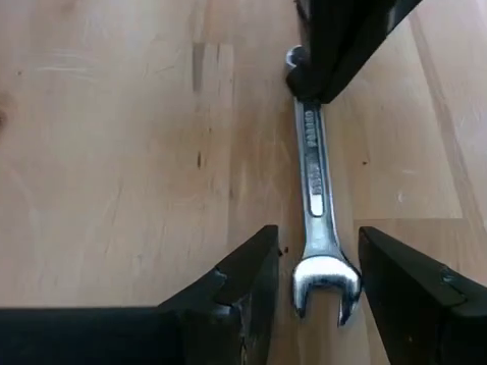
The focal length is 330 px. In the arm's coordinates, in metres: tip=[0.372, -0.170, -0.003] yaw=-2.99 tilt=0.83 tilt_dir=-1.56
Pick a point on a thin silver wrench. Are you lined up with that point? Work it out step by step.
Thin silver wrench: pixel (314, 171)
Going straight down, the gripper lands at: (321, 242)
Offset right in the picture ≈ -0.002 m
Offset up in the picture ≈ 0.027 m
Picture right, in the arm's axes = (cos(yaw), sin(yaw)) = (cos(-2.99), sin(-2.99)) = (-0.989, -0.151)
Picture up, in the arm's axes = (-sin(yaw), cos(yaw)) = (0.151, -0.989)
Move = offset right × picture right + offset up × picture up = -0.002 × (-0.989, -0.151) + 0.027 × (0.151, -0.989) = (0.006, -0.026) m
Target = tip + move = (0.372, -0.170) + (0.006, -0.026) = (0.378, -0.196) m
Length of the move = √(0.006² + (-0.026)²) = 0.027 m
Lined up (within 0.02 m)? 0.027 ≥ 0.02, so no
